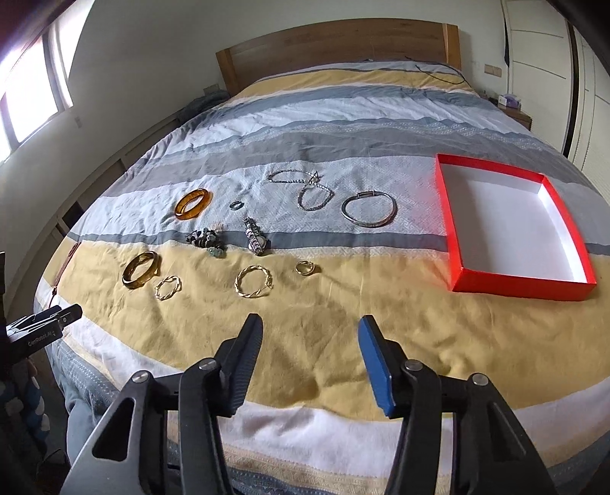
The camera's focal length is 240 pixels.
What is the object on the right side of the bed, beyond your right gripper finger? A shallow red box with a white inside
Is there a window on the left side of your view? Yes, there is a bright window at the upper left.
If you measured straight from the point at (255, 236) to the red box at (511, 221) with a ruler, what would you get? Around 34.4 cm.
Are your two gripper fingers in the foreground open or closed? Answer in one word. Open
